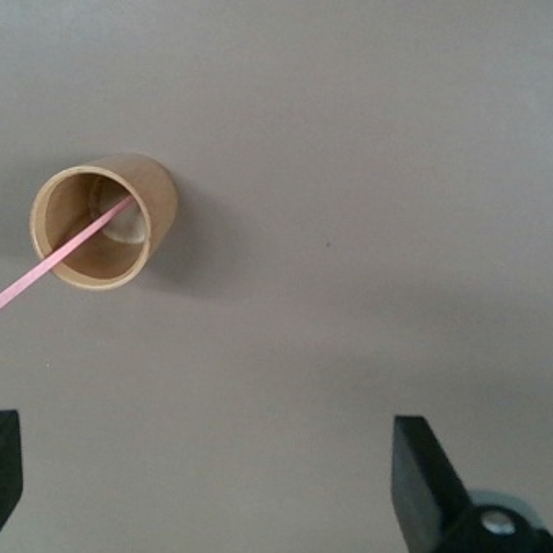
- If I pad the canvas so the tan cup @ 156,197 ends up centred, which side needs no padding, left or right?
- right
- If a person described the chopstick @ 35,275 as being to the left of the tan cup @ 156,197 here, did they get it right?
- yes
- If each half of the frame held a separate inventory, which half's inventory, right or left, would be missing the chopstick @ 35,275?
- right
